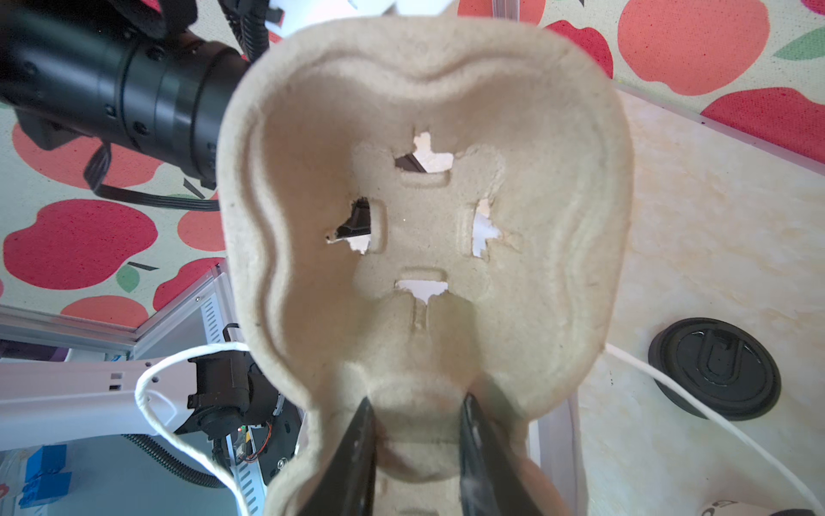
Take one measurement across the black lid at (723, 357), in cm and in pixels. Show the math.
Actual size ≈ 7.6 cm
Endpoints: (695, 397), (743, 331)
Apparent size = √((743 − 695)² + (397 − 331)²) = 82 px
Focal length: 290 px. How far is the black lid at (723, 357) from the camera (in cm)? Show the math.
Distance from the camera = focal length × actual size ÷ apparent size = 290 × 7.6 ÷ 82 = 26.9 cm
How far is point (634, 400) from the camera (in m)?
0.318
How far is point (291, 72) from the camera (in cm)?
7.1
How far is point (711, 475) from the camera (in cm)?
27.7
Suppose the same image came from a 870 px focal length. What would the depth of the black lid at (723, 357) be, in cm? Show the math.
Distance from the camera = focal length × actual size ÷ apparent size = 870 × 7.6 ÷ 82 = 80.6 cm
